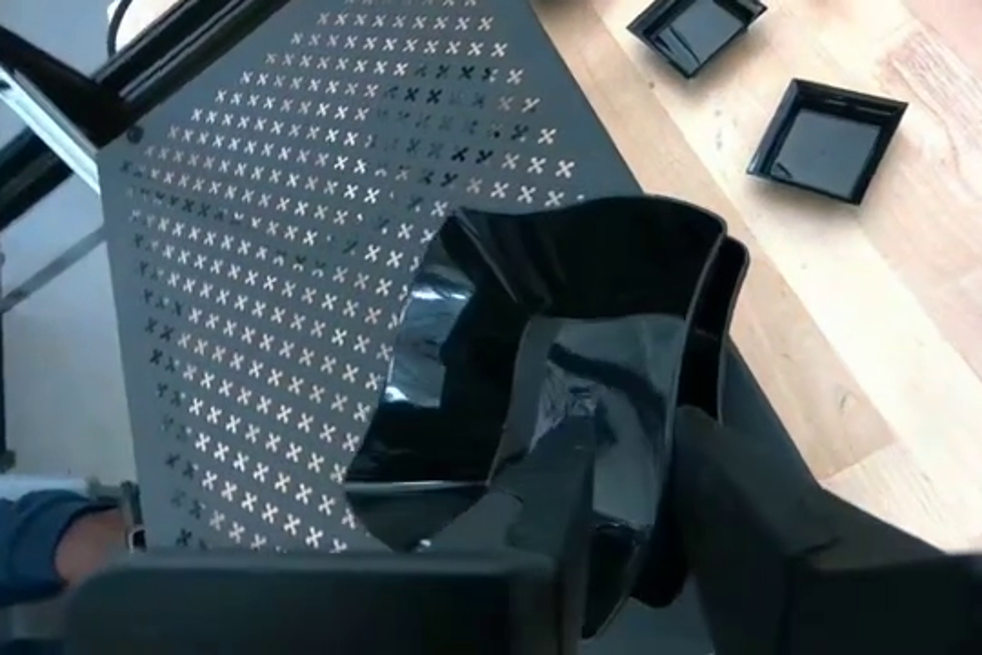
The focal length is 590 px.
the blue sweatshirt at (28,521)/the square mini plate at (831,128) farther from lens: The blue sweatshirt.
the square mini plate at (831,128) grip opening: 6.0cm.
